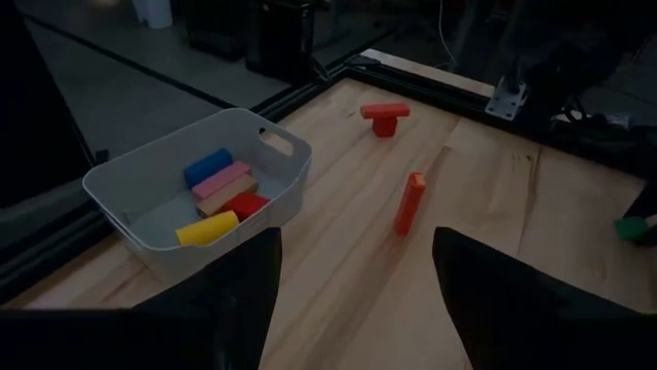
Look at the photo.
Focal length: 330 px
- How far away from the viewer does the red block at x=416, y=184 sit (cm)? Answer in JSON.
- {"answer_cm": 34.8}
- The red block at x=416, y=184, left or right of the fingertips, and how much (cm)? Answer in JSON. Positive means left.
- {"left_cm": -7.8}
